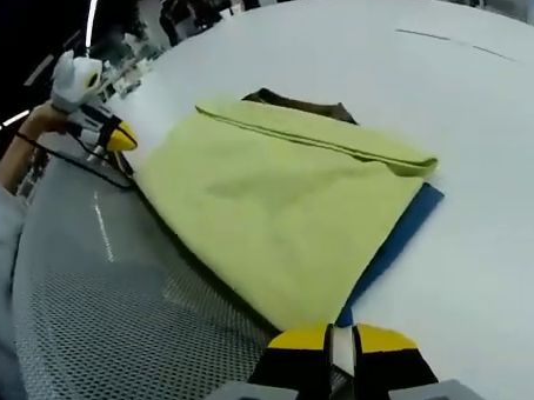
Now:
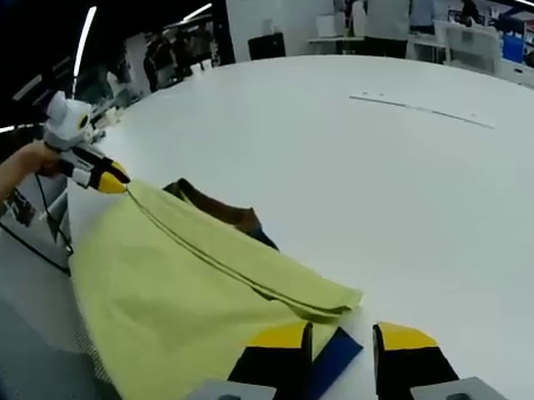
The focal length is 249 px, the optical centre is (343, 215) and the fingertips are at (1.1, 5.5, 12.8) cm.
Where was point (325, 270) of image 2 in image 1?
[407, 142]
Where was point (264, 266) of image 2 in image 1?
[359, 138]
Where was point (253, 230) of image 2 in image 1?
[344, 117]
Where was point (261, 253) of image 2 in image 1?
[355, 130]
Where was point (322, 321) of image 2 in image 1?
[413, 174]
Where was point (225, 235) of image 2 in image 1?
[319, 121]
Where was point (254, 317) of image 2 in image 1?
[357, 172]
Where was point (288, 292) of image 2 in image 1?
[382, 152]
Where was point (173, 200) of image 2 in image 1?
[256, 105]
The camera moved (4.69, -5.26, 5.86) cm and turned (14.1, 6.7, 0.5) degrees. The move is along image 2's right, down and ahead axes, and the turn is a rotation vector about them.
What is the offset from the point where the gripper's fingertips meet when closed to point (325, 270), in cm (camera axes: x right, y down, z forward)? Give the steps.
Same point in image 1: (407, 142)
Lens distortion: too large to triangulate
Estimated depth ≈ 18.9 cm
Right of the camera = (x − centre x) × depth / focal length = (325 − 343) × 18.9 / 249 = -1.4 cm
Down from the camera = (y − centre y) × depth / focal length = (270 − 215) × 18.9 / 249 = 4.2 cm
From the fingertips = (right, down, depth) − fingertips = (-1.4, 4.2, 18.9) − (1.1, 5.5, 12.8) = (-2.5, -1.3, 6.1) cm
Between the fingers? no
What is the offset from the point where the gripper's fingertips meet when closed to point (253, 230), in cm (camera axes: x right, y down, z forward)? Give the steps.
Same point in image 1: (344, 117)
Lens distortion: too large to triangulate
Estimated depth ≈ 20.8 cm
Right of the camera ≈ -7.9 cm
Down from the camera ≈ 1.2 cm
From the fingertips = (right, down, depth) − fingertips = (-7.9, 1.2, 20.8) − (1.1, 5.5, 12.8) = (-9.0, -4.3, 8.0) cm
Between the fingers? no
